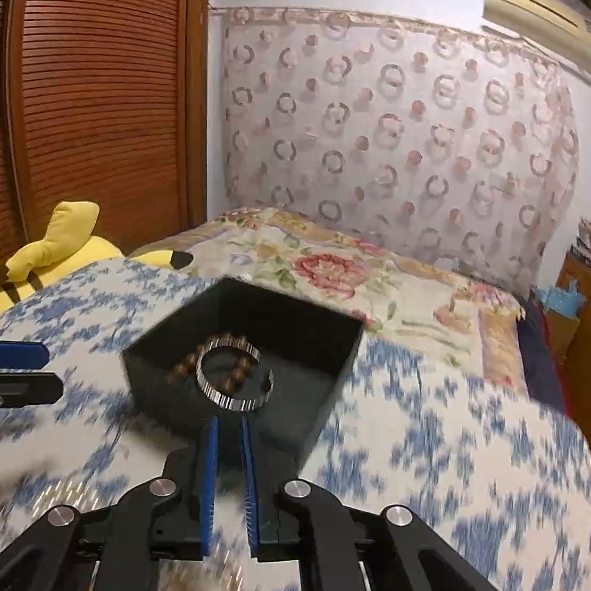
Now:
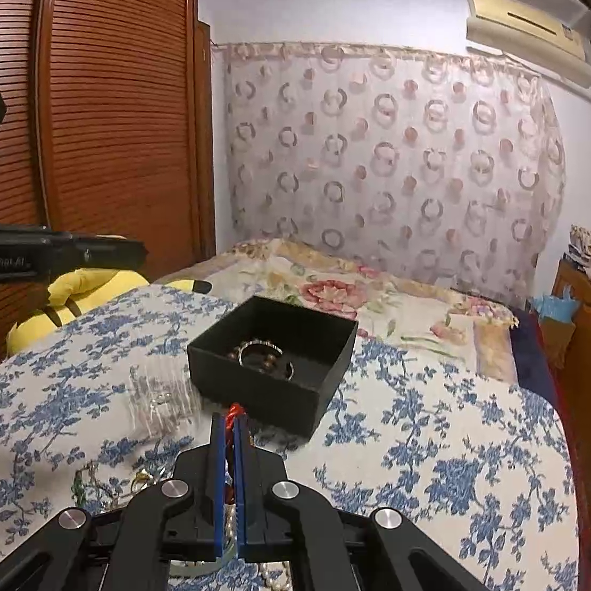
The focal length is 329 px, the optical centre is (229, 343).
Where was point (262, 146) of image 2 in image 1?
[259, 112]
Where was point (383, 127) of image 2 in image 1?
[388, 99]
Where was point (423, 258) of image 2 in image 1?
[424, 236]
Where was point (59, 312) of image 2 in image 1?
[20, 289]
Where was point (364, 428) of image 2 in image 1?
[365, 473]
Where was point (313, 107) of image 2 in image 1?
[314, 73]
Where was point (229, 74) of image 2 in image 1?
[227, 38]
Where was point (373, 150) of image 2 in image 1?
[377, 121]
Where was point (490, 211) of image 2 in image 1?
[497, 194]
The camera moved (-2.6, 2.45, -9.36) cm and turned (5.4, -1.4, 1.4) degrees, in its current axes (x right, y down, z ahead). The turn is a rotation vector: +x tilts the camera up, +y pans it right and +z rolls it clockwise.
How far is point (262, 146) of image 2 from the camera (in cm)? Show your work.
In image 1: (259, 112)
Lens distortion: too large to triangulate
Depth by eye ≈ 194.7 cm
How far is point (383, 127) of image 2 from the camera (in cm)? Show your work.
In image 1: (388, 99)
Lens distortion: too large to triangulate
Depth by eye ≈ 149.3 cm
